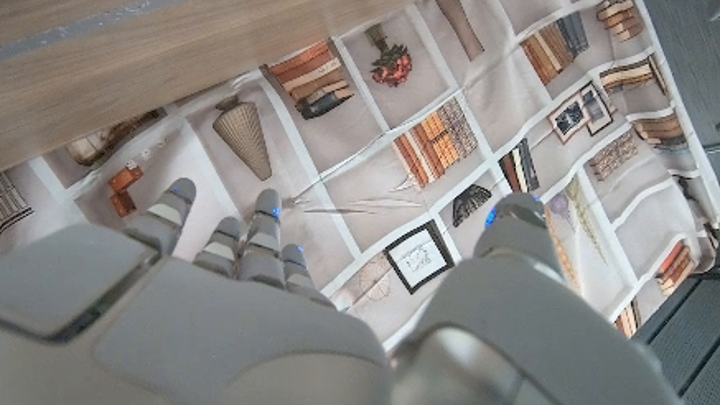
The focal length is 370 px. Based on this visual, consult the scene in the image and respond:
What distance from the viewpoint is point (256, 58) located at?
53.7 cm

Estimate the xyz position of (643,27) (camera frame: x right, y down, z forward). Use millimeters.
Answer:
(667, -392, 1001)

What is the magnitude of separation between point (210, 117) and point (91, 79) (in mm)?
206

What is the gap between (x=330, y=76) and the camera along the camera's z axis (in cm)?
64.9

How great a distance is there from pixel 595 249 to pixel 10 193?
1.09 metres

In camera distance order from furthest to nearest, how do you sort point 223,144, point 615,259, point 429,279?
point 615,259 > point 429,279 > point 223,144

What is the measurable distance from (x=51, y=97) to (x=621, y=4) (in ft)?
3.83

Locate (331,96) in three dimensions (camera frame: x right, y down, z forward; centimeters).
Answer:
(-5.4, -17.4, 64.4)

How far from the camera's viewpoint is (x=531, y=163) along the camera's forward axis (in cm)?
84.5

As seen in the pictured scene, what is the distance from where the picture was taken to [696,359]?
163.2cm

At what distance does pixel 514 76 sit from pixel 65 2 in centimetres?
82.8

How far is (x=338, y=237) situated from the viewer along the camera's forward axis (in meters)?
0.64

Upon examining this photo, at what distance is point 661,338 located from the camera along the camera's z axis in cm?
171.0

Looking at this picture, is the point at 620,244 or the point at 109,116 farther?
the point at 620,244

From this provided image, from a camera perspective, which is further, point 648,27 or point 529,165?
point 648,27

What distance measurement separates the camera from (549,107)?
0.88 metres

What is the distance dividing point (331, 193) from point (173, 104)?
11.42 inches

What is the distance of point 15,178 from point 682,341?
2.20 m

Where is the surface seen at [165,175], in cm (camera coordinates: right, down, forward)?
(-28.9, -3.7, 50.2)

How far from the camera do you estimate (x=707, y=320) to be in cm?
176.2

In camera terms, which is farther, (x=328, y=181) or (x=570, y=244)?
(x=570, y=244)

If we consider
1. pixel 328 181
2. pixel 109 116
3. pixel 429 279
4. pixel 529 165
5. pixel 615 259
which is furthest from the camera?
pixel 615 259

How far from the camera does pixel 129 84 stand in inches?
15.19
